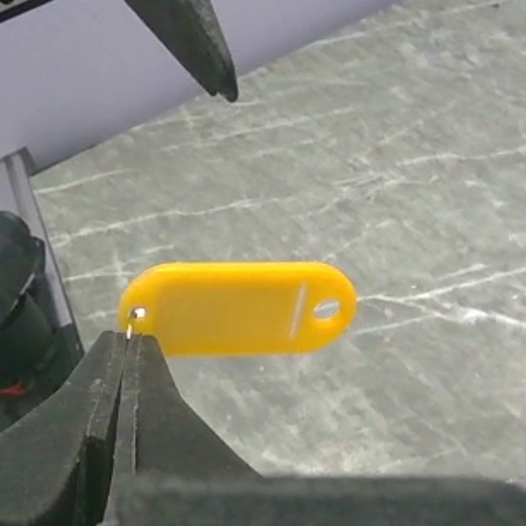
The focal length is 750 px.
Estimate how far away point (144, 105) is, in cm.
82.8
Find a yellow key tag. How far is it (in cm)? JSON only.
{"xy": [215, 307], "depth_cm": 14.6}
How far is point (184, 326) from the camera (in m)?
0.148
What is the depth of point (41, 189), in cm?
77.7
